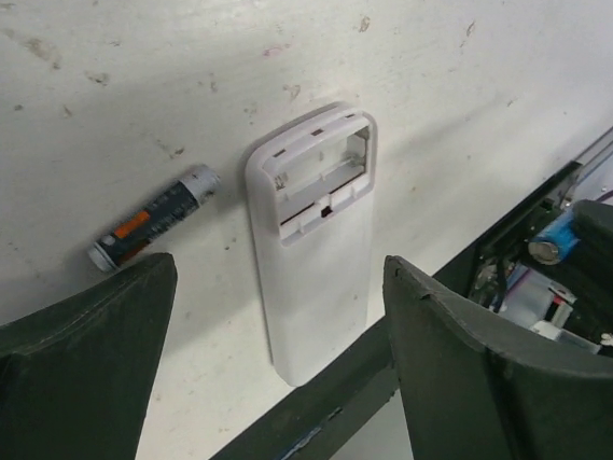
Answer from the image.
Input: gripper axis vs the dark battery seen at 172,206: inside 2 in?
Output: Yes.
